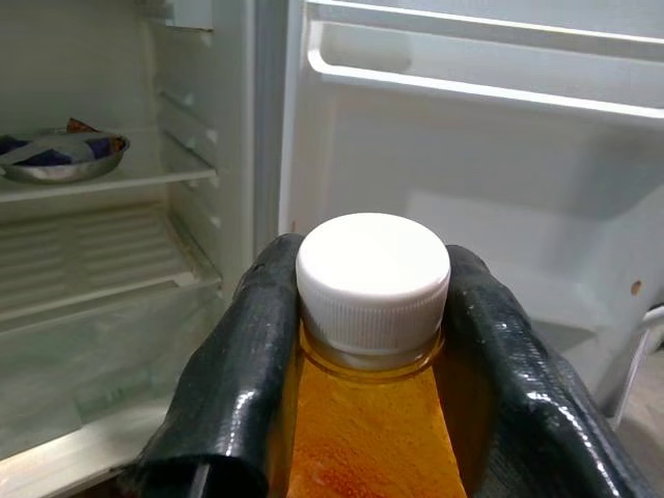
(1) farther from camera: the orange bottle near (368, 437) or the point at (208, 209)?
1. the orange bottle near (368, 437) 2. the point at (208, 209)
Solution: 2.
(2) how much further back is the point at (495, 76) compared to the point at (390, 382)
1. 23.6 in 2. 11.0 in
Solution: 2.
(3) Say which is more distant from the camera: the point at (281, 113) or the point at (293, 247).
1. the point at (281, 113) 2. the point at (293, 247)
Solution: 1.
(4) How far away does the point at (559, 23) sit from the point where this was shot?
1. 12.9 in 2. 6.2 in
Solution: 1.
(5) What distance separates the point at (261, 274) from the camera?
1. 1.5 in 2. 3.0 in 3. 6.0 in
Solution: 2.
